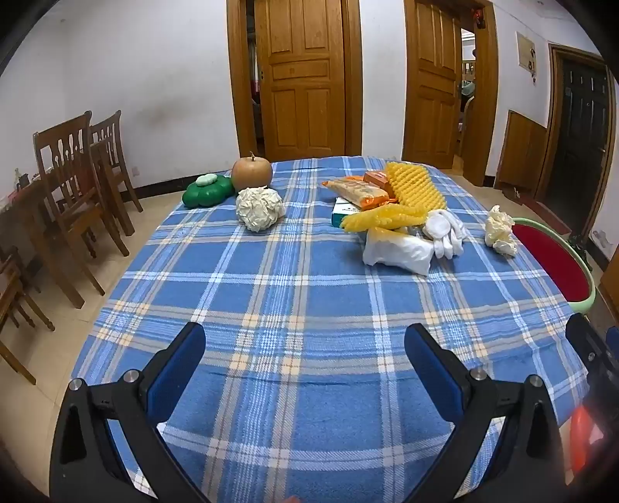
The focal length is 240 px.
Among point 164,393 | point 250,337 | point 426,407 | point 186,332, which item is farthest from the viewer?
point 250,337

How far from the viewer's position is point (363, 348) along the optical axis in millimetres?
159

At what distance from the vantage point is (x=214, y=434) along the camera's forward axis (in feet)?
0.354

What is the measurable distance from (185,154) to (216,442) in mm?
2144

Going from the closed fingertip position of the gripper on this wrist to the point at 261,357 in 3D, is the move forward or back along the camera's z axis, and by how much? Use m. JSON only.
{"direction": "forward", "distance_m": 0.025}

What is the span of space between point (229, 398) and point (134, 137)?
2.415 m

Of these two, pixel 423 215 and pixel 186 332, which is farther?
pixel 423 215

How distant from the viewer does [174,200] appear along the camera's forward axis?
5.887ft

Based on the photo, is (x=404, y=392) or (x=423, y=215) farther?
(x=423, y=215)

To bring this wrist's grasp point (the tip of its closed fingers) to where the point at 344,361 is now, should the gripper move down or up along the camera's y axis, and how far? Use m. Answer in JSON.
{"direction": "down", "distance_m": 0.038}

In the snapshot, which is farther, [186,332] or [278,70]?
[278,70]

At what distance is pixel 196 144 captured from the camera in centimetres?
168.3

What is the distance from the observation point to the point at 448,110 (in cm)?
176.4

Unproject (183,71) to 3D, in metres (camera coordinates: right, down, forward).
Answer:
(-0.966, -1.457, 1.257)

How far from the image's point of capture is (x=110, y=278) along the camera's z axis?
106.1 centimetres

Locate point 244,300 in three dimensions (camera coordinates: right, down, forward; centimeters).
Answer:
(-5.4, 3.8, 19.9)

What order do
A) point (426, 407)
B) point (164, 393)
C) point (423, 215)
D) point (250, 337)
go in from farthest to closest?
point (423, 215) > point (250, 337) > point (426, 407) > point (164, 393)

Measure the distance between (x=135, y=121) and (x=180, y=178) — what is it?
0.763m

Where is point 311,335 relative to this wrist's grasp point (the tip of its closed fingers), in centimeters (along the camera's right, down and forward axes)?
(0.4, 2.4, 4.0)

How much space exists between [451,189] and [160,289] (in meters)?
0.490

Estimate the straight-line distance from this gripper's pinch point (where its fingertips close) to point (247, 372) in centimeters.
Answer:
6.2

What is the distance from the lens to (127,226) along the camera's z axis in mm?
1343

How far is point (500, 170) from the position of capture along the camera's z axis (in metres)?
1.725

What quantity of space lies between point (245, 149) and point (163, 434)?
1.962m

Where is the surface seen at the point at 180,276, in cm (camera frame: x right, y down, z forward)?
(-13.2, 2.2, 22.5)

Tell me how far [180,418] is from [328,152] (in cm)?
216.5

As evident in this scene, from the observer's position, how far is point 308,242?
26.3 cm
